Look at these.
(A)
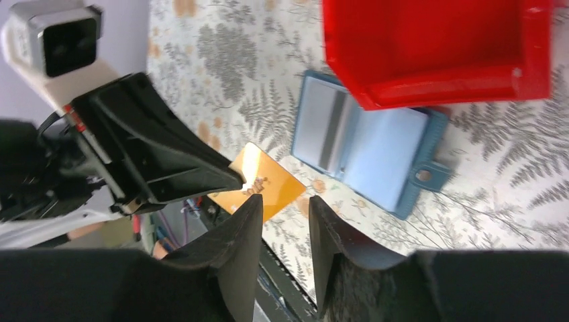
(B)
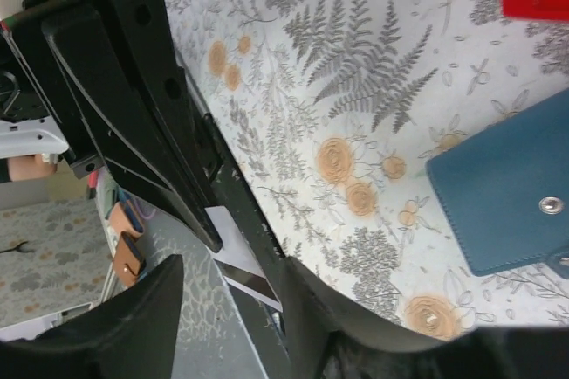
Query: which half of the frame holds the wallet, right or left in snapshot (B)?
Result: right
